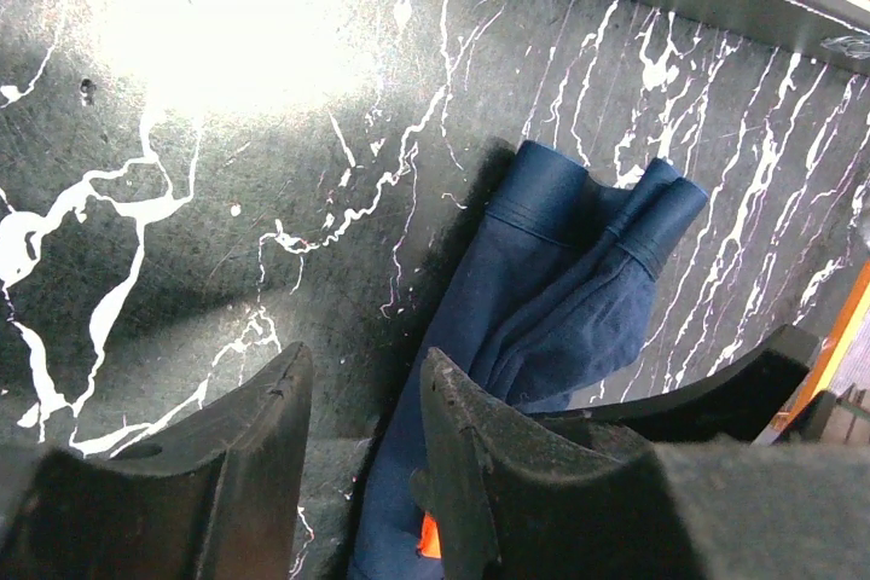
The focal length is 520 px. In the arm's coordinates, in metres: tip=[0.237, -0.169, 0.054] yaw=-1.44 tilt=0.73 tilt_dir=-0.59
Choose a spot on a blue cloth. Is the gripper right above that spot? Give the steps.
Blue cloth: at (540, 320)
Spot straight below the gripper: (305, 311)
Error right in the image ≈ 0.082 m
Error up in the image ≈ -0.009 m
Image right, in the arm's axes = (cos(yaw), sin(yaw)) = (cos(-1.44), sin(-1.44)) = (0.130, -0.991)
Image up, in the arm's axes = (-sin(yaw), cos(yaw)) = (0.991, 0.130)
Move = error right × image right + error up × image up = 0.082 × (0.130, -0.991) + (-0.009) × (0.991, 0.130) = (0.002, -0.082) m
New position = tip + move = (0.237, -0.169) + (0.002, -0.082) = (0.239, -0.251) m
Distance to move = √(0.002² + (-0.082)²) = 0.082 m
Lined up (within 0.02 m)? 0.082 ≥ 0.02, so no
